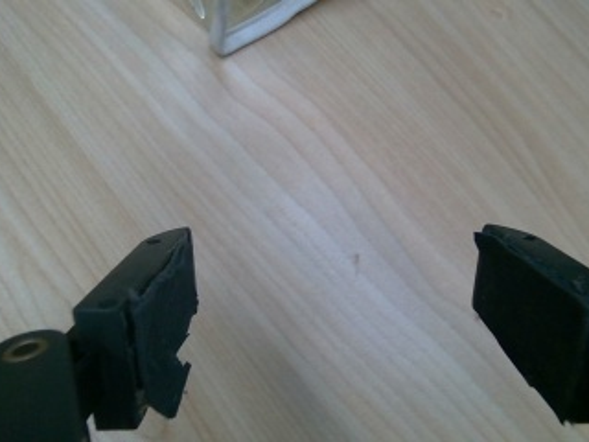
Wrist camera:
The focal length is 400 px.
Query: Checking: how far is pixel (540, 131) from my camera right now?
Result: 237 mm.
Query: How far away from the viewer does pixel (310, 127) sit?
Result: The camera is 198 mm from pixel (310, 127).
Query: Does the camera see pixel (323, 376) at a greater distance than pixel (435, 240)? Yes or no?
Result: no
Query: Given pixel (483, 404) and pixel (558, 58), return the one farther from the camera.
Result: Pixel (558, 58), I'd say.
Query: Could you check if pixel (505, 374) is closer to the camera than 100 mm? Yes or no?
Result: no
